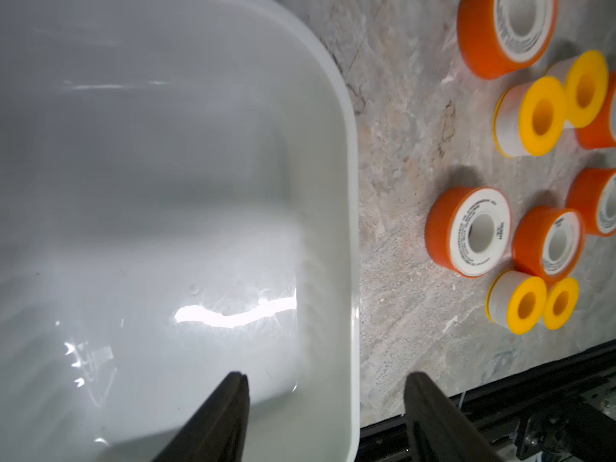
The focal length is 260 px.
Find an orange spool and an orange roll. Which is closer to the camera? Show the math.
Orange spool: at (504, 29), depth ~ 17.9 cm
Orange roll: at (602, 189), depth ~ 26.1 cm
Compare the depths: 17.9 < 26.1
Closer: orange spool
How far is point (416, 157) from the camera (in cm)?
20.0
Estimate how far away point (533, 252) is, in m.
0.248
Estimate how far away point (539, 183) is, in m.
0.262
